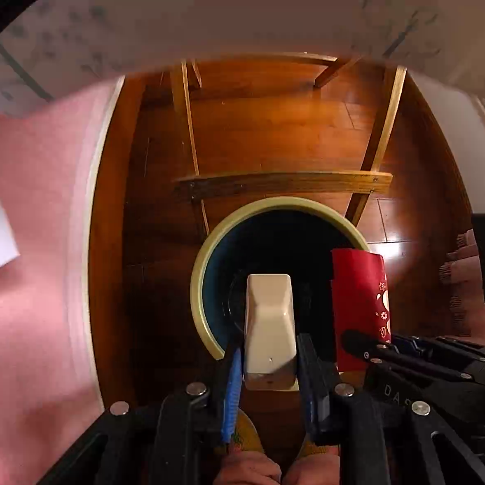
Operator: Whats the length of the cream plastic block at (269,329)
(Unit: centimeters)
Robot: 5.5 centimeters
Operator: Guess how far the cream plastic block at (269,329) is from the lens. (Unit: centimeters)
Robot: 10.9 centimeters
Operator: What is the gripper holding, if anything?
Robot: A cream-coloured, block-like object
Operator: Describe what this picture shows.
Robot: A black gripper holds a cream block-like object above a dark round bin with a pale rim, with a red item beside it, on a reddish-brown wooden floor next to a pink surface.
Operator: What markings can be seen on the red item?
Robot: The red item has small white markings printed near its right edge.
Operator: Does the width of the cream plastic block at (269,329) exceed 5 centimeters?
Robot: No
